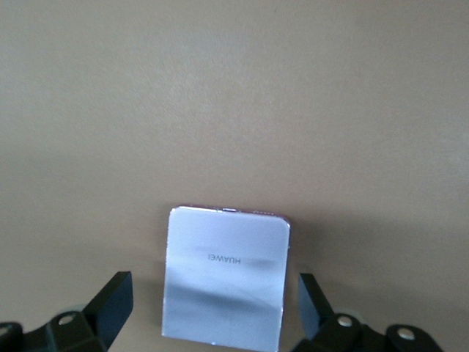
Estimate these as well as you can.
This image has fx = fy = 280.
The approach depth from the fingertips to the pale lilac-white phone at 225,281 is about 0.006 meters.
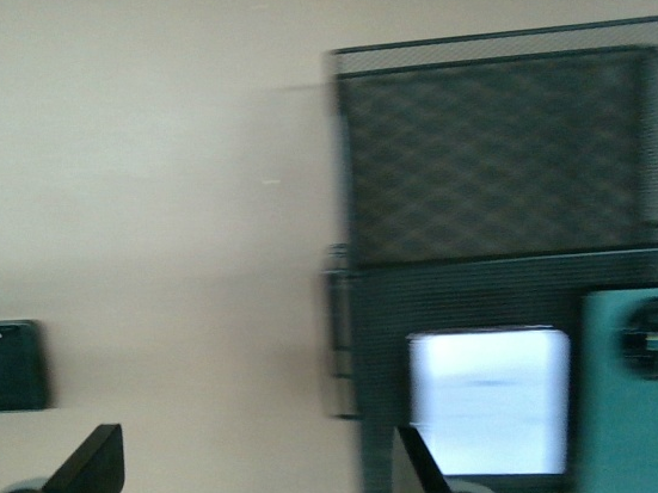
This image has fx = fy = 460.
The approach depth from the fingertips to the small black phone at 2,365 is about 0.246 meters.
